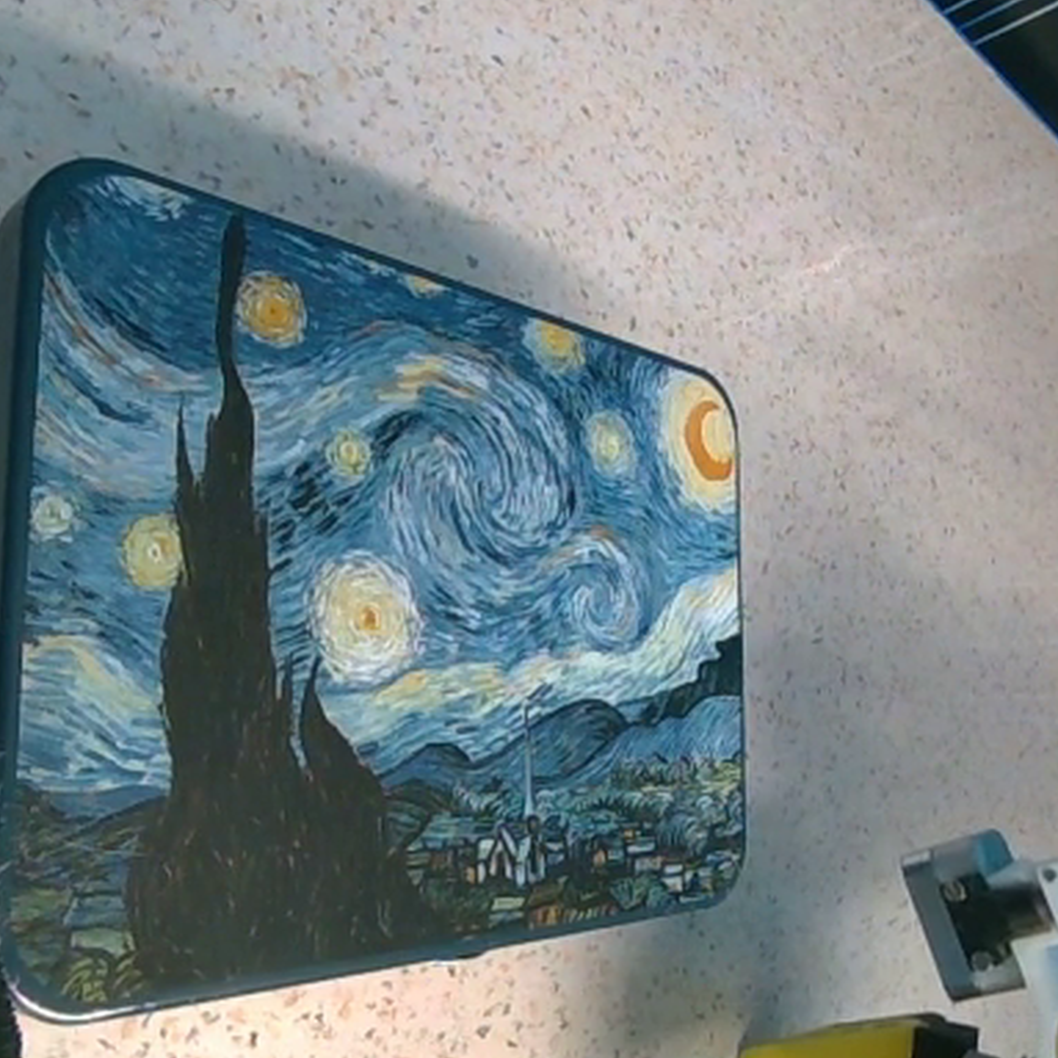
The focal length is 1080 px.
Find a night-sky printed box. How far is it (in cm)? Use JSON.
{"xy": [321, 592], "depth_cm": 18.4}
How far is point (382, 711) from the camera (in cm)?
19.0
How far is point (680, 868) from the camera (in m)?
0.24
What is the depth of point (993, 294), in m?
0.58
